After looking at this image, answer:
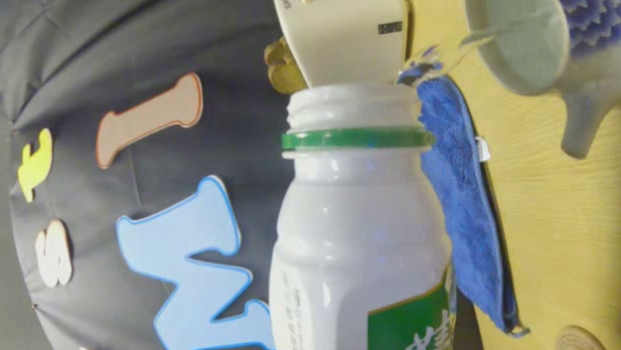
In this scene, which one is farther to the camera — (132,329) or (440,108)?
(132,329)

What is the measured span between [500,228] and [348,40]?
334mm

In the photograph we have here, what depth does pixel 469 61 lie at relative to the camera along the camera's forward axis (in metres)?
0.266

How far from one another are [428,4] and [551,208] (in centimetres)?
28.8

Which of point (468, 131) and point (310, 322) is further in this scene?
point (468, 131)

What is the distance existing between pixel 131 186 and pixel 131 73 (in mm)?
367

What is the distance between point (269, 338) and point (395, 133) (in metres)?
0.598

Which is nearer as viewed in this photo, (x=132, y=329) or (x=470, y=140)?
(x=470, y=140)

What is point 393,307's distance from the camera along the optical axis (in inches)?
2.72

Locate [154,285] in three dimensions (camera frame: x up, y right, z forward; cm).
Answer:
(-26.3, -36.6, 61.9)

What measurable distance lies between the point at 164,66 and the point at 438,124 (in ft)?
2.271

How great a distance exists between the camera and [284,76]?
1.729 ft

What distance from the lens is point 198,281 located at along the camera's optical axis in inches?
23.18

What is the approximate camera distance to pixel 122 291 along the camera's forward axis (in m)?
0.647

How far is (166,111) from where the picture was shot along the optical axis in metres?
0.687

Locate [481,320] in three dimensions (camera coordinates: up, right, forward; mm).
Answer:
(-292, 301, 451)

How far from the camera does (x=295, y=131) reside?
0.088m

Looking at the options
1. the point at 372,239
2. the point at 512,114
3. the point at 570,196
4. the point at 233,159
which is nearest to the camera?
the point at 372,239

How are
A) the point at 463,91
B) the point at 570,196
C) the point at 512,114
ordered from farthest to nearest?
the point at 463,91 → the point at 512,114 → the point at 570,196

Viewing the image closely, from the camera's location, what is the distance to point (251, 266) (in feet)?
1.877

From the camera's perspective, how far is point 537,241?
23.3 cm

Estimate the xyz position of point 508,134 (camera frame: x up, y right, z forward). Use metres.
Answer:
(0.047, 0.172, 0.242)
